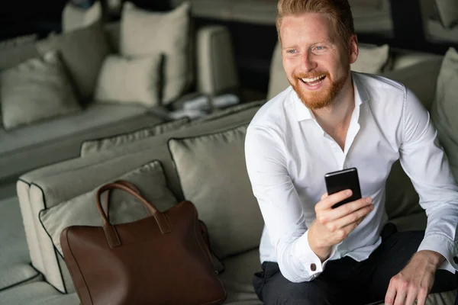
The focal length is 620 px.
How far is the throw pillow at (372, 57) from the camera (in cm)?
238.9
